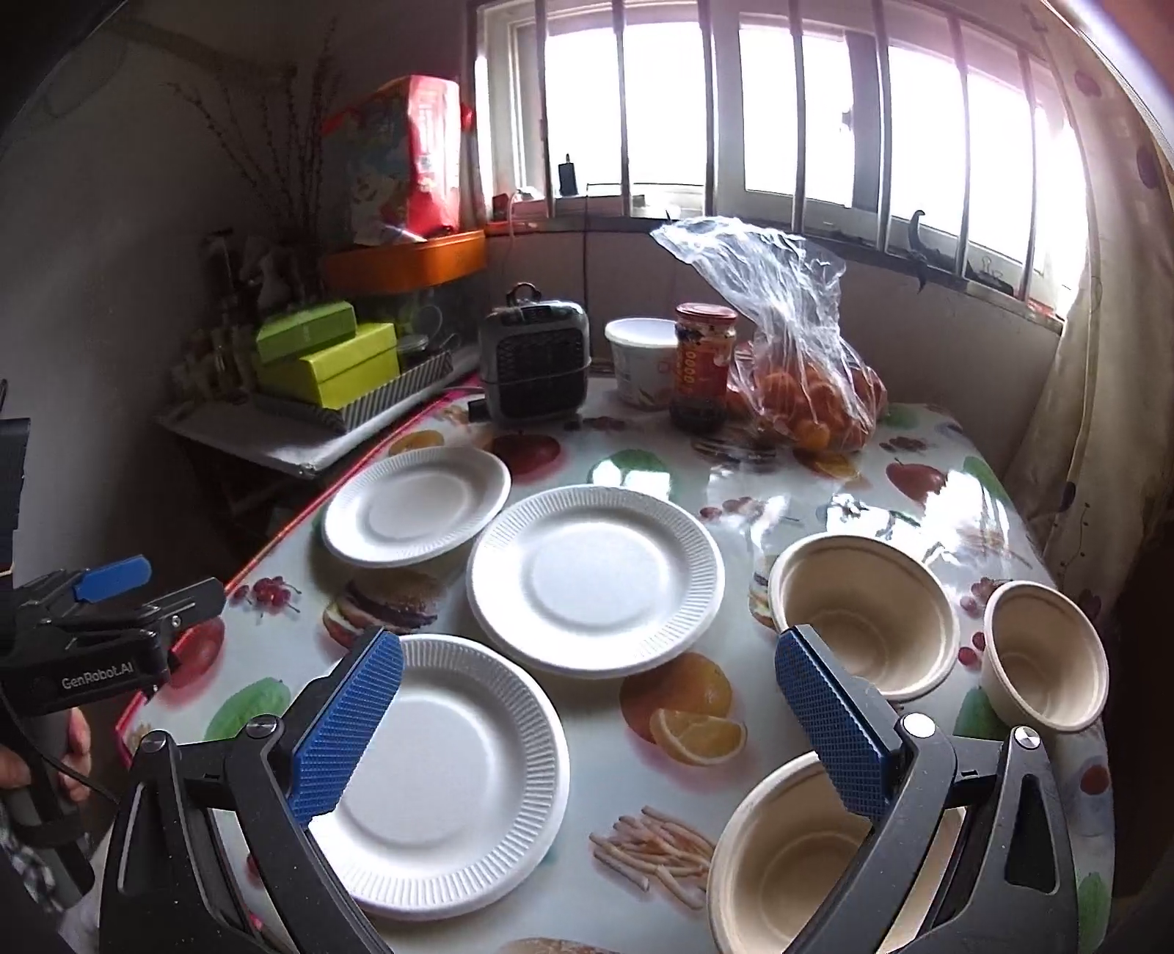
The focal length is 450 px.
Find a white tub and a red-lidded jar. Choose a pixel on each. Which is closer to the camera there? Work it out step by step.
White tub: pixel (643, 360), depth ≈ 49.7 cm
Red-lidded jar: pixel (701, 368), depth ≈ 44.3 cm
Comparison: 44.3 < 49.7
Answer: red-lidded jar
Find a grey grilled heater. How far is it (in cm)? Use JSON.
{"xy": [536, 368], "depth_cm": 45.7}
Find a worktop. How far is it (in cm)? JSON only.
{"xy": [778, 507], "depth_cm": 37.6}
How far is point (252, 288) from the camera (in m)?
0.75
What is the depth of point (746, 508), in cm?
37.7
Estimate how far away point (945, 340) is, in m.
0.51
